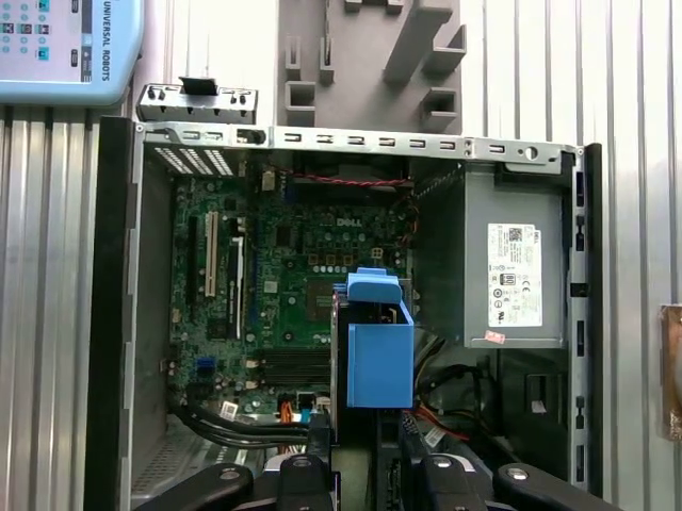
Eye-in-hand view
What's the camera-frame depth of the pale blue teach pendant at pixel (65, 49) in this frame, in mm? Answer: about 417 mm
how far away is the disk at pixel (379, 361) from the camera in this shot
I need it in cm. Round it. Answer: about 12 cm
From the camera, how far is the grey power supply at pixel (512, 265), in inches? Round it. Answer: about 13 in
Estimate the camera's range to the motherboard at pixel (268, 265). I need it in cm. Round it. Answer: about 44 cm
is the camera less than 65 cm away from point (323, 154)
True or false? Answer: true
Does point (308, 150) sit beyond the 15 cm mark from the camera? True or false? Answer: true
